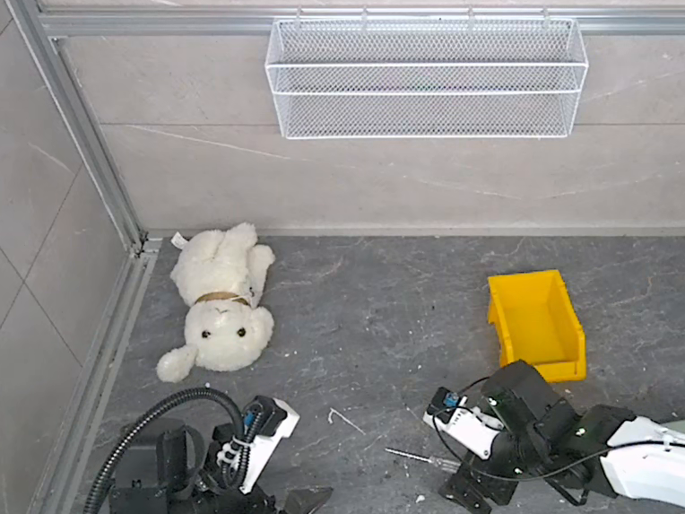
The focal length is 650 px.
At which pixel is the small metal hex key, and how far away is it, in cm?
(347, 420), 98.8 cm
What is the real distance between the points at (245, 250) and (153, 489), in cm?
55.3
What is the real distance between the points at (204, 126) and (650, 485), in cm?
87.9
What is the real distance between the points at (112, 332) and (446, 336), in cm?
58.4
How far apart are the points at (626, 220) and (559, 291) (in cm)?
29.9
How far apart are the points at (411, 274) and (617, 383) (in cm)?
39.7
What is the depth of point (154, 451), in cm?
57.0
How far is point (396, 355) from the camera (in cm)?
106.6
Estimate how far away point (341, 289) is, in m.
1.156
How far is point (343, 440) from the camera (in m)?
0.967
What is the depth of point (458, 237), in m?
1.240
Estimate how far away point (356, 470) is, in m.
0.938
